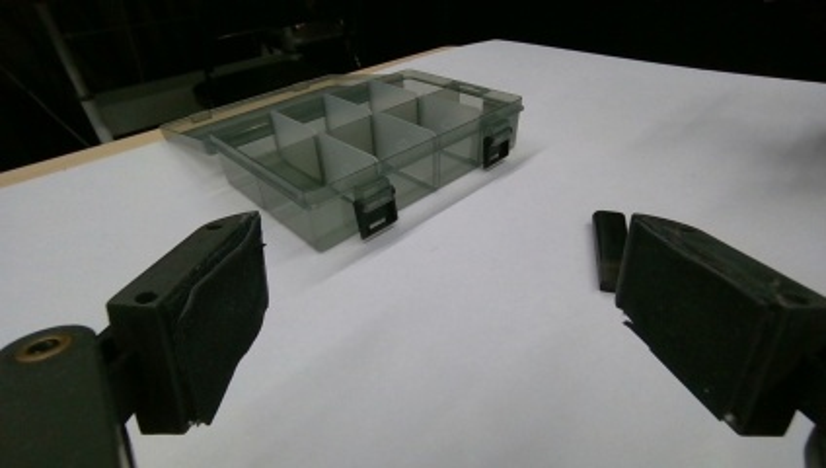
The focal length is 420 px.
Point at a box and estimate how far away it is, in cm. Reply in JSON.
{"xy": [339, 147], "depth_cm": 26.5}
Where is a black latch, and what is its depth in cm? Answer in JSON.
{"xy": [375, 205], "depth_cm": 24.1}
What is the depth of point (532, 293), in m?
0.21
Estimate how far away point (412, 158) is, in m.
0.26
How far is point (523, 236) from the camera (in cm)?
24.8
